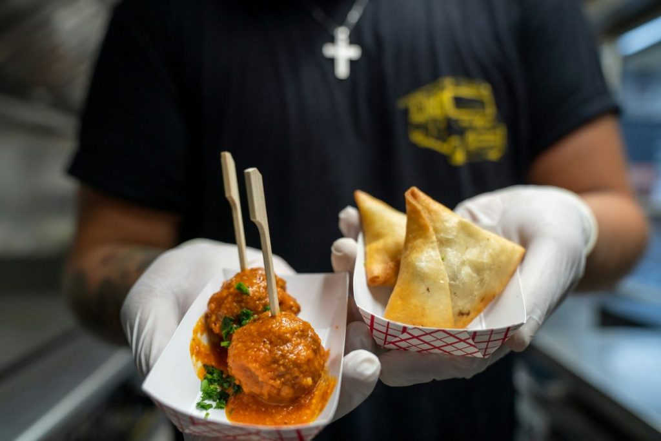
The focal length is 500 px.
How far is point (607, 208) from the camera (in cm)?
42.4
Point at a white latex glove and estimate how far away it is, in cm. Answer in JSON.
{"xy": [539, 269], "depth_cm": 31.2}
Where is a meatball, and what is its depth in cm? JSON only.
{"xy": [276, 357], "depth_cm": 25.2}
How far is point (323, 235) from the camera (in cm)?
41.3
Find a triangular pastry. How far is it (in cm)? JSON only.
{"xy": [468, 258], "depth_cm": 31.5}
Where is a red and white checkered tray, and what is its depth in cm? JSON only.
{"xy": [434, 336], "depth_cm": 25.6}
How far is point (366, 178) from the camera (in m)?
0.43
